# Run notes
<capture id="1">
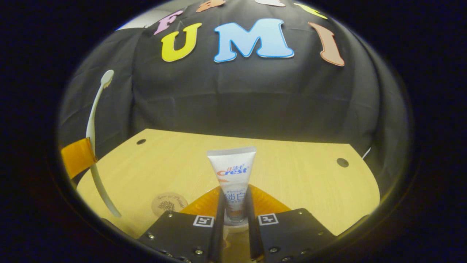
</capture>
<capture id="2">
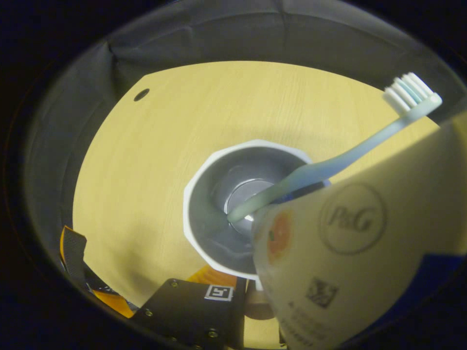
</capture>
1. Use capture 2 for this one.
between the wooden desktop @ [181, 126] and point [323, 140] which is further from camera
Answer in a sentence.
Comparing the wooden desktop @ [181, 126] with point [323, 140], the object at greater depth is the wooden desktop @ [181, 126].
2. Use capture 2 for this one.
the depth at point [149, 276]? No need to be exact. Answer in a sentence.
Point [149, 276] sits 8 in from the camera.
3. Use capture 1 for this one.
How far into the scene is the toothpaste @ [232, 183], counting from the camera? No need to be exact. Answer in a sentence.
The distance from the camera to the toothpaste @ [232, 183] is 4 in.
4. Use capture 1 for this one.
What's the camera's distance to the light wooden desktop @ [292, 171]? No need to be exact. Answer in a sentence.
Measured from the camera, the light wooden desktop @ [292, 171] is 11 in away.
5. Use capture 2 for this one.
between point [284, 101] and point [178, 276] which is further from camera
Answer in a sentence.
Of point [284, 101] and point [178, 276], the one farther from the camera is point [284, 101].
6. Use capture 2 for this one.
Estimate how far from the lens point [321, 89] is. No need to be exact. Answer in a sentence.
Relative to the camera, point [321, 89] sits at a depth of 10 in.
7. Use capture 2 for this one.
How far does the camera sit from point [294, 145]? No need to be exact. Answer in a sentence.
The camera sees point [294, 145] at a depth of 9 in.
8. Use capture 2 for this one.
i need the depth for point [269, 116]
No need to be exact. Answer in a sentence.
The camera is separated from point [269, 116] by 10 in.
